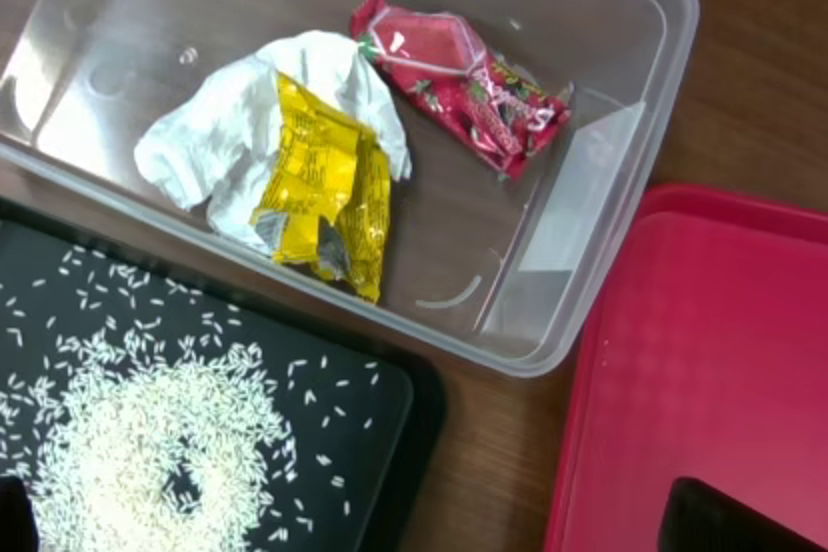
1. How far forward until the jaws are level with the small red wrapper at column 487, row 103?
26.9 cm
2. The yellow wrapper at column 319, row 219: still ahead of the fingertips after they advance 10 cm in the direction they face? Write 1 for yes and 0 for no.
1
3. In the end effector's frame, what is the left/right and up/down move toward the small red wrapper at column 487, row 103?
right 6.9 cm, then up 0.7 cm
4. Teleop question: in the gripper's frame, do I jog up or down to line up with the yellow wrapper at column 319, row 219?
down
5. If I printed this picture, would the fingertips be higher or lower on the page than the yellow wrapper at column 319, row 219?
lower
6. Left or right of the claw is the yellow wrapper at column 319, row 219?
left
